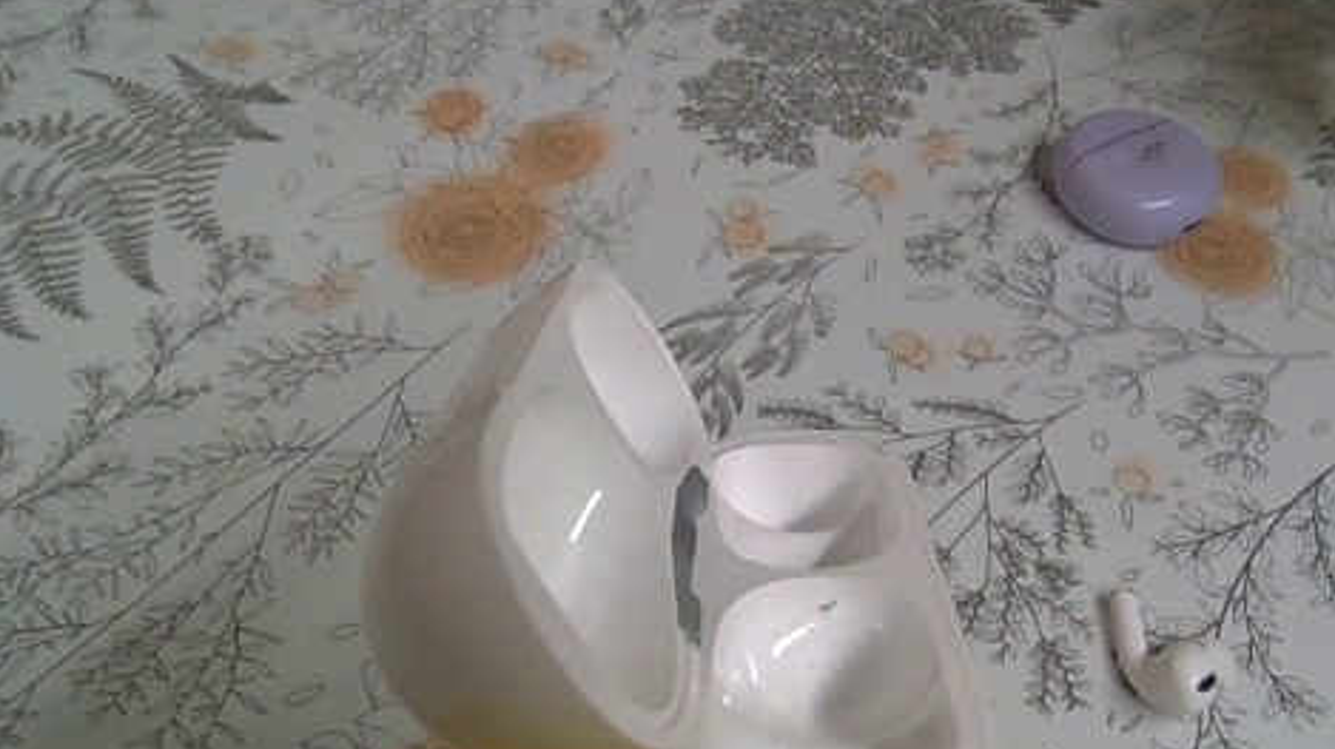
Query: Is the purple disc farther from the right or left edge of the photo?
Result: left
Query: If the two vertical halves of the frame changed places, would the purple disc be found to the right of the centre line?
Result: no
